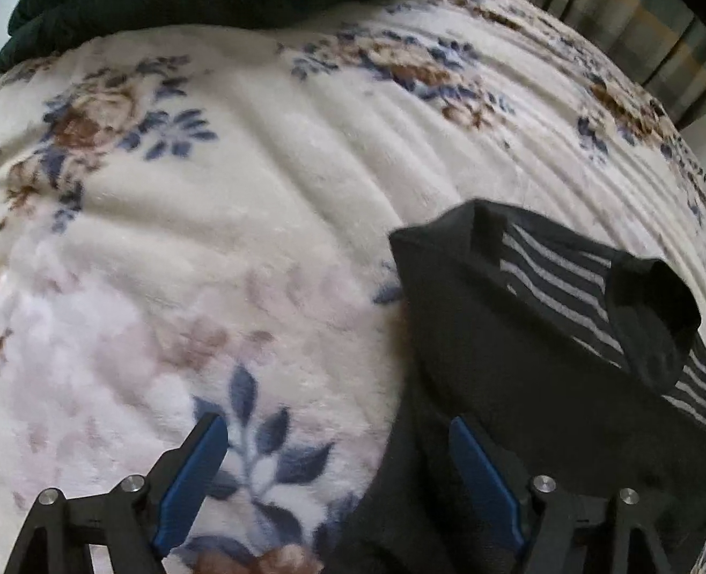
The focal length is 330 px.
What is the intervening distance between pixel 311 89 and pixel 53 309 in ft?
0.778

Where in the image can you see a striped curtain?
(656, 25)

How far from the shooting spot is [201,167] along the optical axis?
18.0 centimetres

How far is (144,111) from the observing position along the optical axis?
0.636ft

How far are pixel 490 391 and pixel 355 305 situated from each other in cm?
8.2

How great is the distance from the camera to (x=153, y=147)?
181 millimetres

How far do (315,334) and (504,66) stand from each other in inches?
15.74

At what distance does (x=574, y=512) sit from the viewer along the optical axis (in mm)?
52

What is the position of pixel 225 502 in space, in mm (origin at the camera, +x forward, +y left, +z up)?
(117, 57, -96)

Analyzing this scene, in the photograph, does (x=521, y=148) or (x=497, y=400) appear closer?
(x=497, y=400)

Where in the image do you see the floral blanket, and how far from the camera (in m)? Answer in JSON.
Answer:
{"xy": [226, 202], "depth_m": 0.174}

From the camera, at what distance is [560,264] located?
0.206 m

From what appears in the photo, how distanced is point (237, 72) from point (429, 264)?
0.746 feet

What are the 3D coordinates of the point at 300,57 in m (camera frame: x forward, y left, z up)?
(0.245, 0.044, 0.211)

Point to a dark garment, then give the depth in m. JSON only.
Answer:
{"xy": [521, 364], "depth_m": 0.159}

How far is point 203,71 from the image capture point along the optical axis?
0.222 m

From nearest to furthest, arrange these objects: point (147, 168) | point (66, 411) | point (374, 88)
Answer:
1. point (66, 411)
2. point (147, 168)
3. point (374, 88)

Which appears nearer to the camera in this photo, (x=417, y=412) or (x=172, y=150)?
(x=417, y=412)

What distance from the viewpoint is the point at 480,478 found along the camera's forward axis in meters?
0.080

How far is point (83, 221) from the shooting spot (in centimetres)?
15.4
